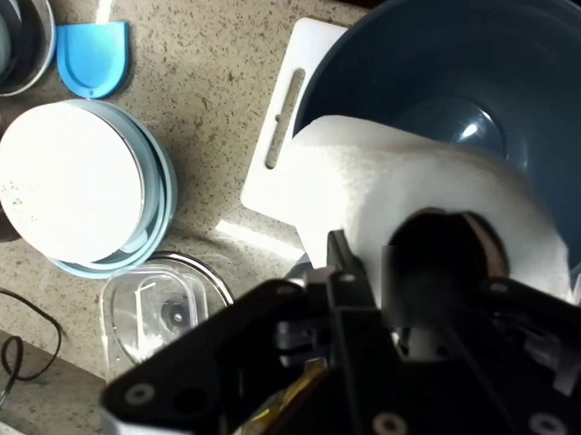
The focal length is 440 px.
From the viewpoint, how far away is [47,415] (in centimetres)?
57.7

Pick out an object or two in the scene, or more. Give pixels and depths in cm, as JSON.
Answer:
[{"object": "white cutting board", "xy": [283, 130], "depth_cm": 56.2}, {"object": "roll", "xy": [523, 199], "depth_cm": 16.7}]

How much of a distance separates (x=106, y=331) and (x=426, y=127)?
46.0 centimetres

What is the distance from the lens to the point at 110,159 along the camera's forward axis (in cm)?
47.2

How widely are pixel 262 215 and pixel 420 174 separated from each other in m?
0.429

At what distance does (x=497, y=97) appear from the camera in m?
0.473

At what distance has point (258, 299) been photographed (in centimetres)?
11.6

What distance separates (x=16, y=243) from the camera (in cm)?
68.1

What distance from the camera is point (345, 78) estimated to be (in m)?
0.435

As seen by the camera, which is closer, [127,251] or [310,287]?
[310,287]

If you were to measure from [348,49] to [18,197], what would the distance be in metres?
0.405

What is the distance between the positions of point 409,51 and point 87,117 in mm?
337

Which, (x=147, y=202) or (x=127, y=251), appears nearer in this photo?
(x=147, y=202)

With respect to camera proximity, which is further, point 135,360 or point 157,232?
point 135,360

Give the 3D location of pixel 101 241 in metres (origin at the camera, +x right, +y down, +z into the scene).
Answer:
(-0.213, 0.028, 0.495)

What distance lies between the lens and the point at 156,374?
88 millimetres

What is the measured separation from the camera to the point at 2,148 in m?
0.489

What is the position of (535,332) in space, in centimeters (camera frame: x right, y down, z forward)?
(6.1, 2.9, 11.1)
